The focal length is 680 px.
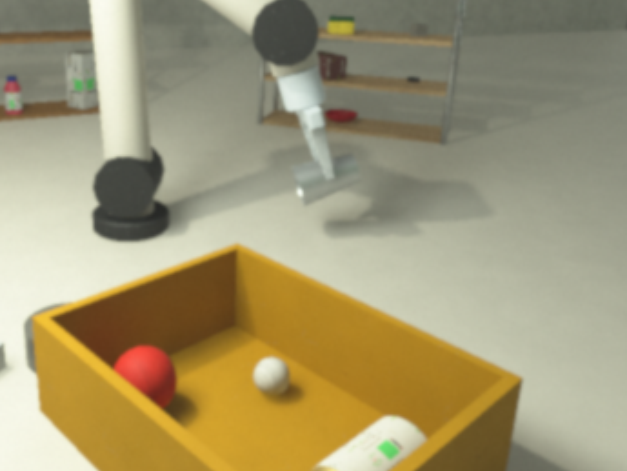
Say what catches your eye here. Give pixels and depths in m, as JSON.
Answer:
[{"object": "cup", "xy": [318, 182], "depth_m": 1.187}, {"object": "ball", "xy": [271, 377], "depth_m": 0.794}]

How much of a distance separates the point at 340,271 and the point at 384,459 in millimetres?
521

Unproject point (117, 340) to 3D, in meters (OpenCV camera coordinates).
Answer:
(-0.232, 0.124, 0.795)

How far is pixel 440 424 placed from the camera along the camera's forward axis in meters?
0.75

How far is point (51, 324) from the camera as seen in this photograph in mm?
699

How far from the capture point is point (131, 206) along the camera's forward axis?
1.16 metres

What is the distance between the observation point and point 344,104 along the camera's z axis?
2.31 meters

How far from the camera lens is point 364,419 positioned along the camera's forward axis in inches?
31.29

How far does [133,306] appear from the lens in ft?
2.62

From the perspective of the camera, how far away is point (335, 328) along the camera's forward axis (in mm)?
820

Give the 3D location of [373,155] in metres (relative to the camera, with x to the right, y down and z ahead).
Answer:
(0.153, -0.208, 1.765)

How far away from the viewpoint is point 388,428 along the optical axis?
66.9 centimetres
